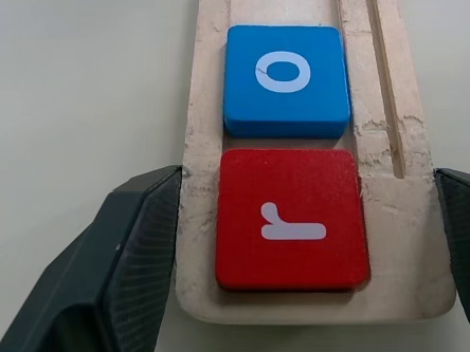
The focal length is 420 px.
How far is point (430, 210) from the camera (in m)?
0.097
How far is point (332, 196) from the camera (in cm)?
9.3
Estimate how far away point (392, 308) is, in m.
0.087
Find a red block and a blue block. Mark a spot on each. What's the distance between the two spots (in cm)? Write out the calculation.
Red block: at (292, 235), depth ≈ 8.8 cm
Blue block: at (285, 71), depth ≈ 10.5 cm
Offset across the image ≈ 3.8 cm
Depth offset = 10.5 - 8.8 = 1.7 cm
Straight-line distance = sqrt(offset across the image^2 + depth offset^2) = sqrt(3.8^2 + 1.7^2) = 4.2 cm
